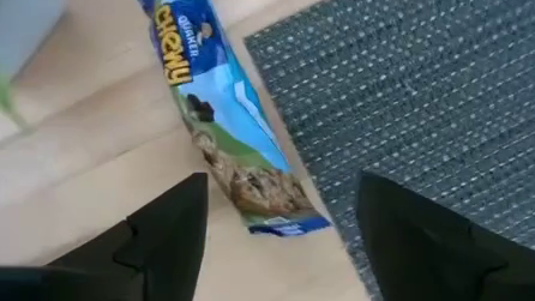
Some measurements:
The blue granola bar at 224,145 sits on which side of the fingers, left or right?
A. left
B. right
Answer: A
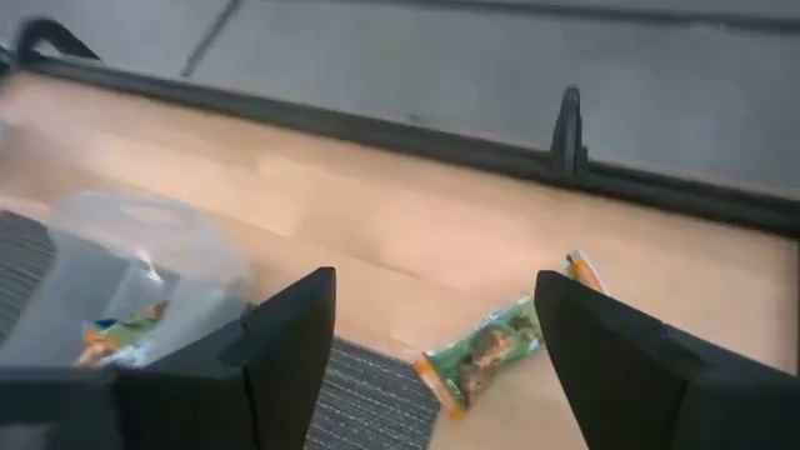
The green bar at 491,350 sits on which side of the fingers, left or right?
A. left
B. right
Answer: B
